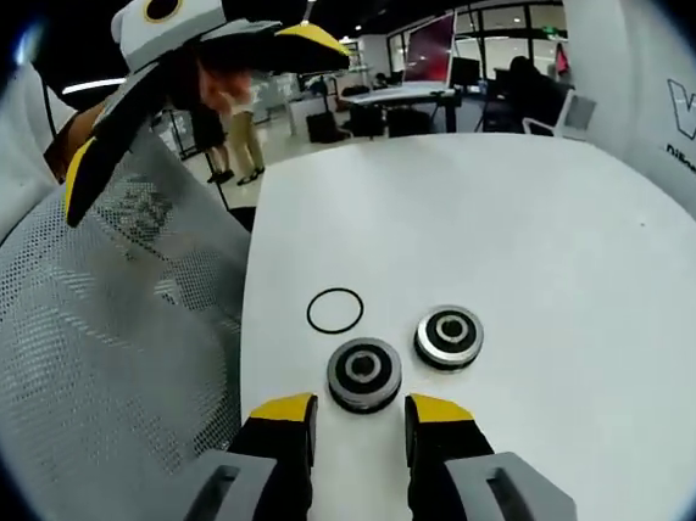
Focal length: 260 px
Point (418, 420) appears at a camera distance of 7.7 cm.
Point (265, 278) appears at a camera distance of 23.1 cm.
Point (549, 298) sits 16.0 cm from the camera.
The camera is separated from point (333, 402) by 13.6 cm.
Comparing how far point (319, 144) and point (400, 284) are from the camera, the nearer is point (400, 284).
